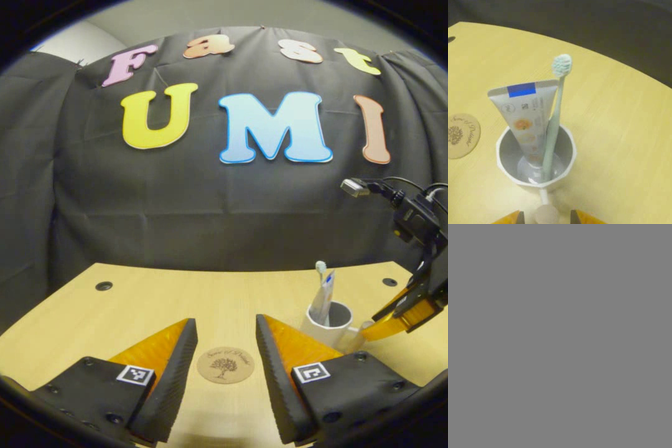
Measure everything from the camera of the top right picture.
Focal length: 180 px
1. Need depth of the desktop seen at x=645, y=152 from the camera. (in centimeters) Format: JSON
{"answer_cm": 26.0}
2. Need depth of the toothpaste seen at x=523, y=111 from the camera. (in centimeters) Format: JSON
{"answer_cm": 11.7}
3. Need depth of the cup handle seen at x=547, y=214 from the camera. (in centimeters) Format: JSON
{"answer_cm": 11.6}
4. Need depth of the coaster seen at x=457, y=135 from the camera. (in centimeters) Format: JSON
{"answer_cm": 26.1}
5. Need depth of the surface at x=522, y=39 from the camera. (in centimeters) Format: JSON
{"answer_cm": 44.4}
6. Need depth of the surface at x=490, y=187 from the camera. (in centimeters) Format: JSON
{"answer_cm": 21.7}
